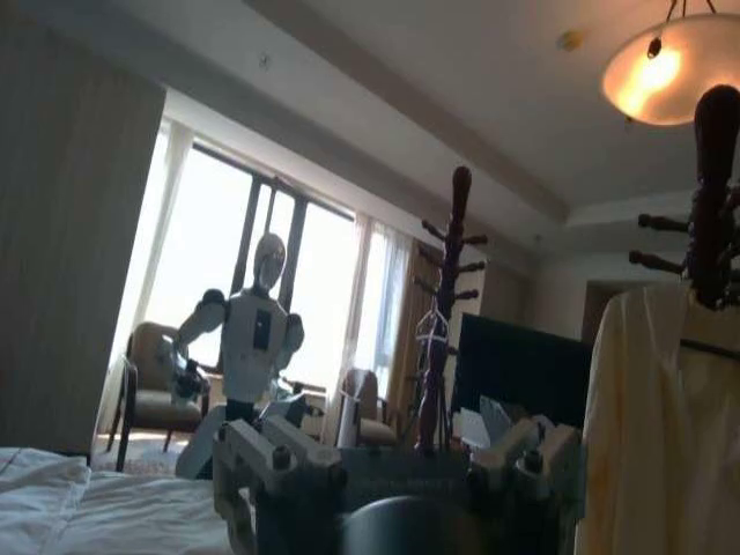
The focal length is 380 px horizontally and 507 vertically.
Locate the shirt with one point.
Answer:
(648, 427)

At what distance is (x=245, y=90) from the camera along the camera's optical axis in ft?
10.58

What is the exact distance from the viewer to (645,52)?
1.54m

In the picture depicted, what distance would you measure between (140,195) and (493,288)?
13.689 feet

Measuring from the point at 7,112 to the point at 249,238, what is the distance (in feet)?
7.37

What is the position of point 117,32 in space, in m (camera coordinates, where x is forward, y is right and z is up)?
(2.725, -1.896, 1.363)

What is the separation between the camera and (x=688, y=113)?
5.345 ft

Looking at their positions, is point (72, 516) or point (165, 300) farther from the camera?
point (165, 300)

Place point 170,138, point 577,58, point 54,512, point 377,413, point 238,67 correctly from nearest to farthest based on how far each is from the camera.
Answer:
1. point 54,512
2. point 577,58
3. point 238,67
4. point 170,138
5. point 377,413

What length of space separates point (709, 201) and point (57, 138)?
140.27 inches

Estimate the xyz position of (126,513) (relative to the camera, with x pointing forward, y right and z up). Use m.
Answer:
(1.113, -0.748, -0.521)

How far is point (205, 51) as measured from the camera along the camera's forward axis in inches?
113.55

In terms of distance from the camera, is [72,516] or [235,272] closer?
[72,516]

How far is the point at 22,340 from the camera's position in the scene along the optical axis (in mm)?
2507

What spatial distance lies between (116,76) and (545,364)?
4565 millimetres

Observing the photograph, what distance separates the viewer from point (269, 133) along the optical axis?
10.985 feet

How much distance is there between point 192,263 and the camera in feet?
13.52

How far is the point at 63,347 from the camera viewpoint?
261.4 cm
